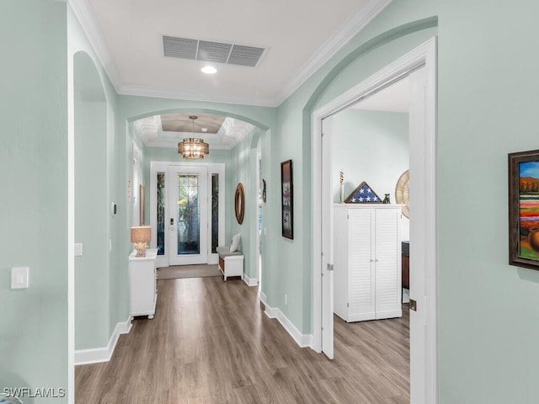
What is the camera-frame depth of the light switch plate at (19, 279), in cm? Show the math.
Opposite edges: (20, 266), (20, 289)
True span parallel to the image plane ≈ 12.4 cm
Span in the image = 289 - 266 = 23 px
Focal length ≈ 330 px
Distance from the camera = focal length × true span / span in the image = 330 × 12.4 / 23 = 177.9 cm
